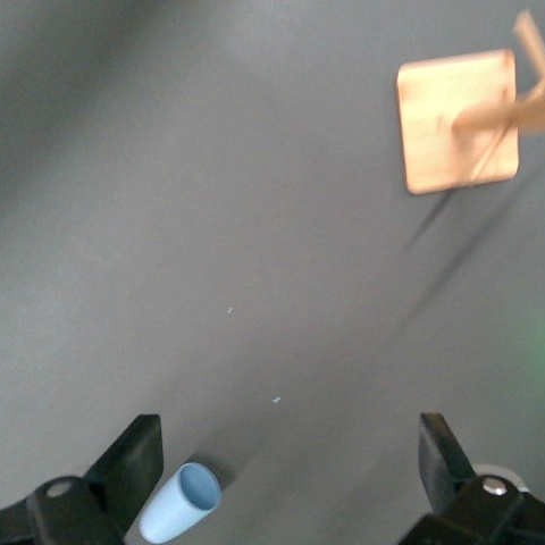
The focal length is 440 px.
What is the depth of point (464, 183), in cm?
61.1
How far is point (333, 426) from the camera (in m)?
0.694
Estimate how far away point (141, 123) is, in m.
0.553
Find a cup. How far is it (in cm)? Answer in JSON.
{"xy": [190, 494], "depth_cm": 63.4}
